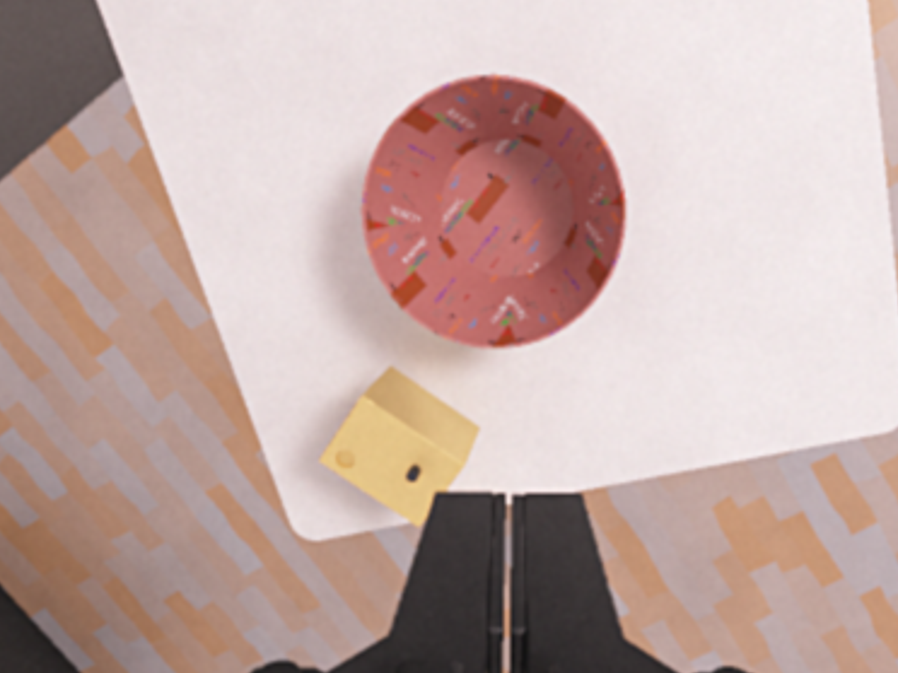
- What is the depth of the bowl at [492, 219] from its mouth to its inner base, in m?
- 0.071 m
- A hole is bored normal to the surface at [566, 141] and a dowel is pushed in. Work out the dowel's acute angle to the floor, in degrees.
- 23 deg
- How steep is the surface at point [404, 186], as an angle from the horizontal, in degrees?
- 68 deg
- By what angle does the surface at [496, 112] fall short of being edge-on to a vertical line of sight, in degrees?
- 23 deg
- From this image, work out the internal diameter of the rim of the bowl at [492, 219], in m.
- 0.134 m
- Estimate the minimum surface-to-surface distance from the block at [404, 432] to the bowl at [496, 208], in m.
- 0.057 m
